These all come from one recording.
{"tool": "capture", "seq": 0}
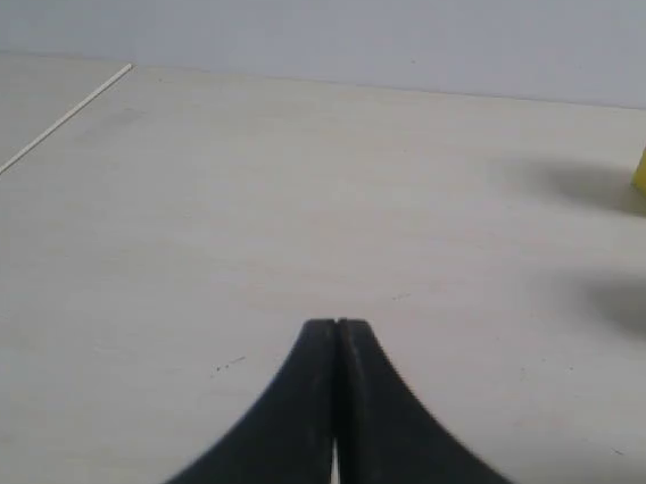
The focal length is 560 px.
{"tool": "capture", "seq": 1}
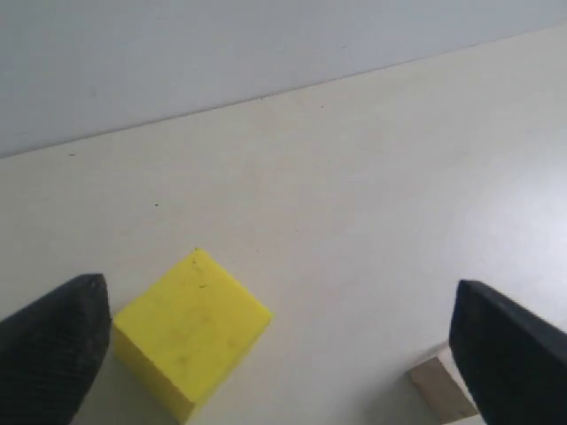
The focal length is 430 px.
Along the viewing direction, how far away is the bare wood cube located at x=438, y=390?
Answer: 281 millimeters
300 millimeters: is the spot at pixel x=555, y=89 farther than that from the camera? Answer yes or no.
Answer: yes
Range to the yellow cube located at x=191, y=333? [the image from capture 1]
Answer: 218 millimeters
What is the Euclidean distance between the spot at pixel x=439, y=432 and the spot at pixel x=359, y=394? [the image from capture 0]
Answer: 14 millimeters
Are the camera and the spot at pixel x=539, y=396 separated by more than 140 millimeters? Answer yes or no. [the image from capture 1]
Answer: no
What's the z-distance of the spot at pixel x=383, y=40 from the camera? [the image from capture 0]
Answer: 625 millimeters
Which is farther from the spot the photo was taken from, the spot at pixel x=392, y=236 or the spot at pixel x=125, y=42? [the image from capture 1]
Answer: the spot at pixel x=392, y=236
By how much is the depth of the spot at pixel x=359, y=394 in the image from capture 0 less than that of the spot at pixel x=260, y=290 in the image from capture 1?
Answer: 222 millimeters
